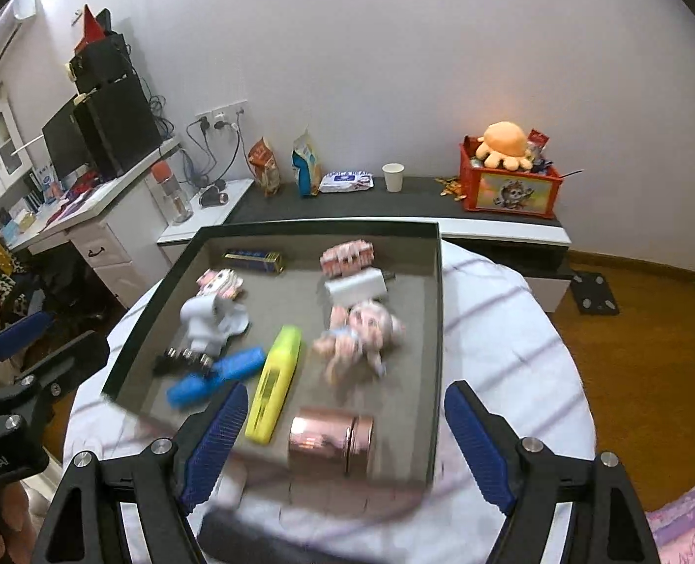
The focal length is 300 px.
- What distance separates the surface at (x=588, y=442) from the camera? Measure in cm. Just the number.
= 17
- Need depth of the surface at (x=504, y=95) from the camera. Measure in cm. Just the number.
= 79
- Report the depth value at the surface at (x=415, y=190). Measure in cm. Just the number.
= 103
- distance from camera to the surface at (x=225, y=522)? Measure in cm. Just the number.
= 16
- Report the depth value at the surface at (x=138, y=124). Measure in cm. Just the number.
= 86
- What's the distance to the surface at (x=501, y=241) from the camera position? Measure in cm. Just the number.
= 82
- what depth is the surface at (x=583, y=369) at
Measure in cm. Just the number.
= 85
